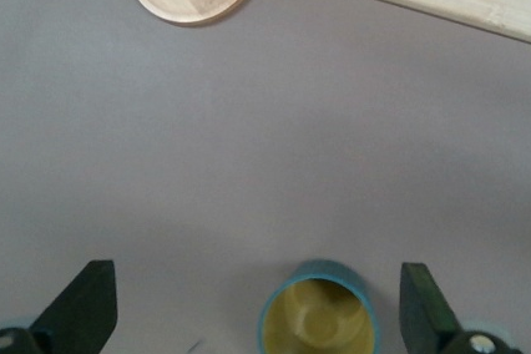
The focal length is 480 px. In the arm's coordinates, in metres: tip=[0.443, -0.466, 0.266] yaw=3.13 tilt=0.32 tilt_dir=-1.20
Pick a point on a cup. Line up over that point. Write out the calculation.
Cup: at (318, 327)
Where the gripper would land: (317, 241)
Offset right in the image: about 0.001 m
Offset up in the image: about -0.068 m
Image right, in the arm's axes = (cos(yaw), sin(yaw)) = (cos(3.13), sin(3.13)) = (-1.000, 0.012)
Image up, in the arm's axes = (-sin(yaw), cos(yaw)) = (-0.012, -1.000)
Move = offset right * image right + offset up * image up = 0.001 * (-1.000, 0.012) + (-0.068) * (-0.012, -1.000) = (0.000, 0.068) m
Goal = tip + move = (0.443, -0.466) + (0.000, 0.068) = (0.443, -0.398) m
Length of the move = sqrt(0.000^2 + 0.068^2) = 0.068 m
Already lined up (within 0.02 m)? 0.068 >= 0.02, so no
